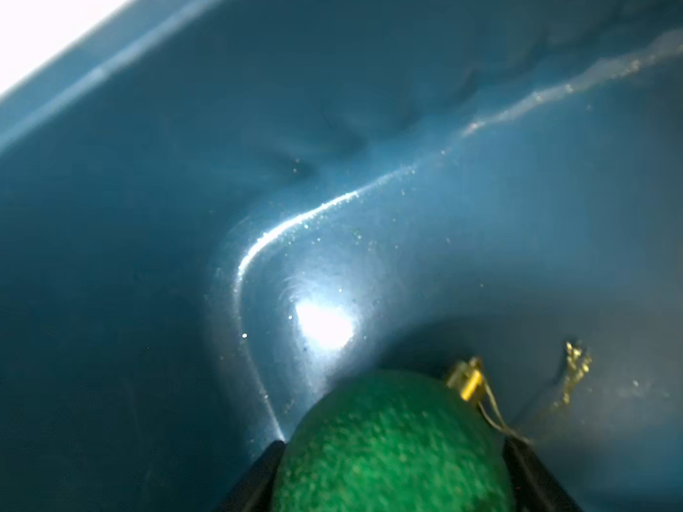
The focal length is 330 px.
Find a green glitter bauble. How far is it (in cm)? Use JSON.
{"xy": [393, 495], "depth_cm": 6.9}
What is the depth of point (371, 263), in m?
0.11
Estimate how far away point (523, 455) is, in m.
0.09
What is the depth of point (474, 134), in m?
0.10
